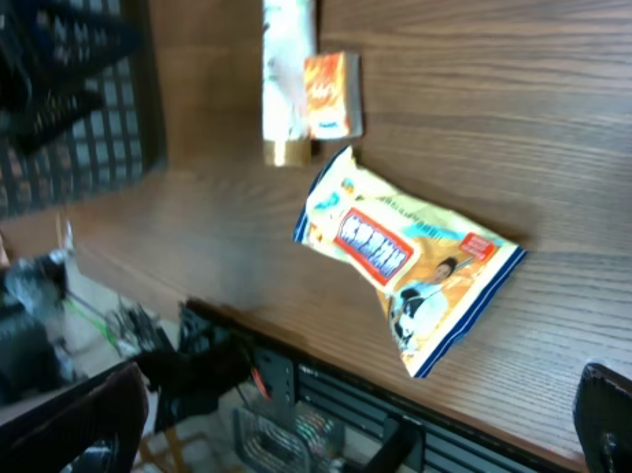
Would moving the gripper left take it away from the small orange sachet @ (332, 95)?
nope

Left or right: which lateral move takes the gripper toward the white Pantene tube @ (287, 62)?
left

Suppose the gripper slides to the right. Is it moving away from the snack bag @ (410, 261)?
nope

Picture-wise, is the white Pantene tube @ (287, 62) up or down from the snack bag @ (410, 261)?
up

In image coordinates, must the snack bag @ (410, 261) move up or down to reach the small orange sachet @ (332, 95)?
up

